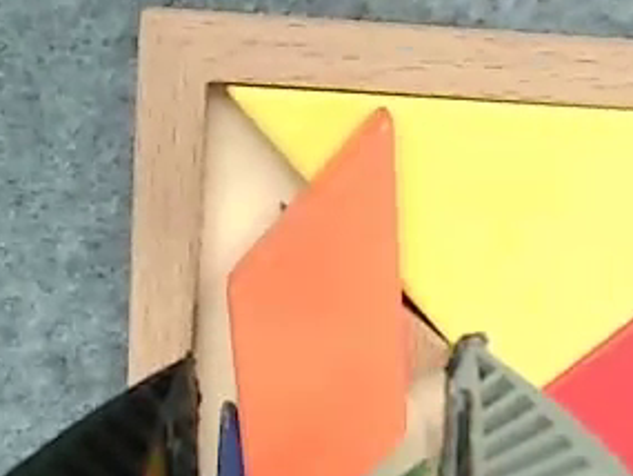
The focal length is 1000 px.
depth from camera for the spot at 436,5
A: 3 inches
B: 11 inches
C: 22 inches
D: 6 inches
D
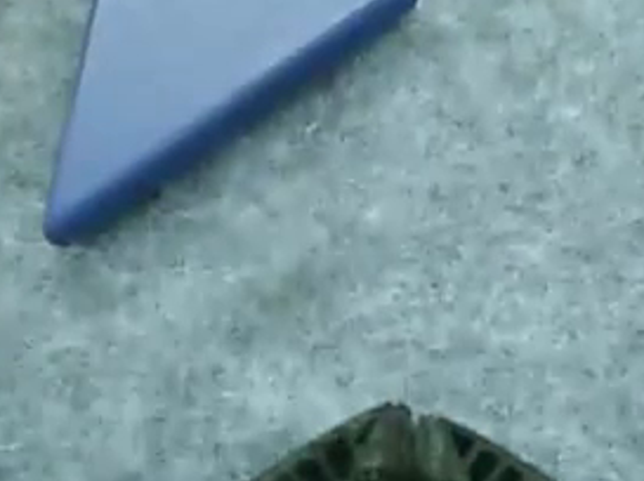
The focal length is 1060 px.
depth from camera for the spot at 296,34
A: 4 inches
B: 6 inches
B
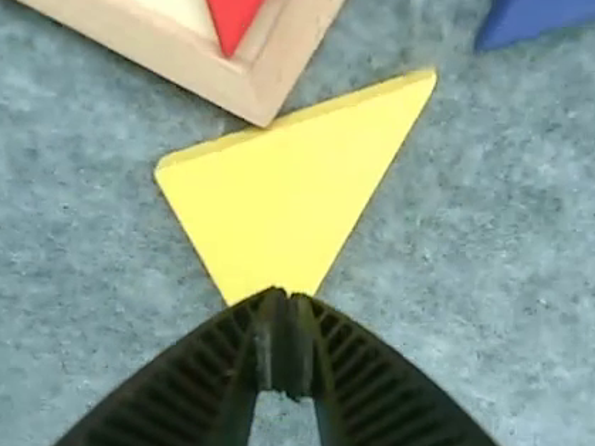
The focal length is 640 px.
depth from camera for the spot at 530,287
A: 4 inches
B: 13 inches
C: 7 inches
C
